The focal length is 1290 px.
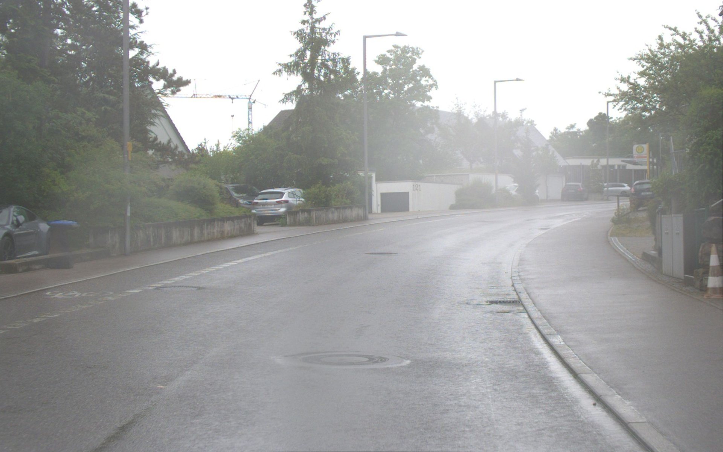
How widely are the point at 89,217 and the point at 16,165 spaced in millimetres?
2003

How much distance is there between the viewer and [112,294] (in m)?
20.3

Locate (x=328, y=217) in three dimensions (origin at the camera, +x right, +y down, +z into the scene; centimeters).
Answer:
(-118, -13, 5066)

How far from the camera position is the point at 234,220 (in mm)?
38872

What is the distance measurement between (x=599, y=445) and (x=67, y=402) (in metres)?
4.03

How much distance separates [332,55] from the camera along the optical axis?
59121 millimetres

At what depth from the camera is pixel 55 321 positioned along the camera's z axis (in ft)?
51.9

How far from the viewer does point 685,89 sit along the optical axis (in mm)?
23219

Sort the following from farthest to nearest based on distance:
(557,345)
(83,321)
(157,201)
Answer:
(157,201) → (83,321) → (557,345)

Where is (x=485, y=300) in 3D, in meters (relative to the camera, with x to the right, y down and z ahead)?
(1.96, 1.21, 19.98)

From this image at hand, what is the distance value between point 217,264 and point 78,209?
3.48m

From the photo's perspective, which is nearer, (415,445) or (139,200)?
(415,445)

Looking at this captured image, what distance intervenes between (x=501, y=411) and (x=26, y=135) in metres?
21.8

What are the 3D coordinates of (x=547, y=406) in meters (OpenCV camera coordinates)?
(1.47, 1.43, 10.06)

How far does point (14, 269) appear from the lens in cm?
2370

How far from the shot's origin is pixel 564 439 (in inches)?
347

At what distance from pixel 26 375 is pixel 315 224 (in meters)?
38.5

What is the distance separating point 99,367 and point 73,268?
13.8 metres

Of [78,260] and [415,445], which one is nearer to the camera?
[415,445]

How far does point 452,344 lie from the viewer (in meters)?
14.0

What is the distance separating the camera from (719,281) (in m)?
17.9

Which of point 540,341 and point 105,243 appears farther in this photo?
point 105,243

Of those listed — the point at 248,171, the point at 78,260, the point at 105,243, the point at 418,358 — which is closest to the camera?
the point at 418,358
